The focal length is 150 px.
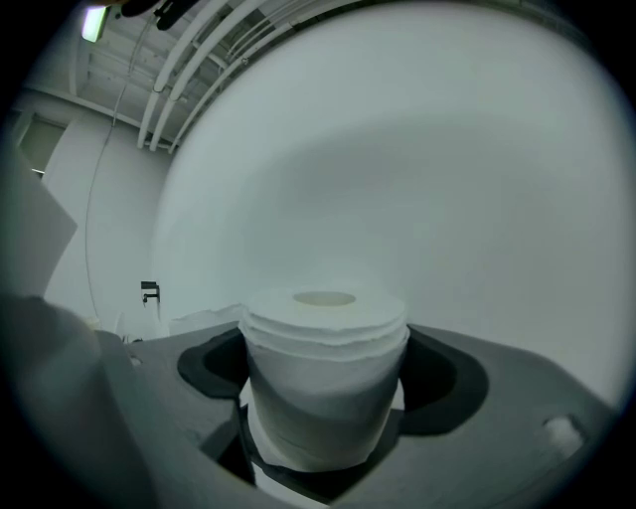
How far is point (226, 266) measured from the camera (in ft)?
0.795

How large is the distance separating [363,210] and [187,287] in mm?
489

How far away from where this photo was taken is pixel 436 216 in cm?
11.0

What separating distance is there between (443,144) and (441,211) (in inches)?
3.01

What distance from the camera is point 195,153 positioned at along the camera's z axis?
567 mm

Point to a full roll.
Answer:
(325,367)

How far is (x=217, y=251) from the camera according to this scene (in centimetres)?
26.6

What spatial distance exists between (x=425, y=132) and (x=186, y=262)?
0.591 meters

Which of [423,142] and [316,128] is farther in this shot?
[316,128]

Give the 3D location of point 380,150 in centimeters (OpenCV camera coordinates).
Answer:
(6.6, -10.8, 14.0)

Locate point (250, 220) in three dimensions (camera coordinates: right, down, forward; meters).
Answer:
(-0.108, -0.046, 0.223)

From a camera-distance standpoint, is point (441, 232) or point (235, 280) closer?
point (441, 232)

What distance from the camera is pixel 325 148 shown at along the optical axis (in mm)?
174

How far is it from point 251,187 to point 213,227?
0.464 feet

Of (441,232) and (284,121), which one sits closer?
(441,232)

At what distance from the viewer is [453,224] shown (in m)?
0.102

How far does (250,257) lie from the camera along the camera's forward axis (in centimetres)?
21.0

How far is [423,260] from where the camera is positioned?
0.111 m
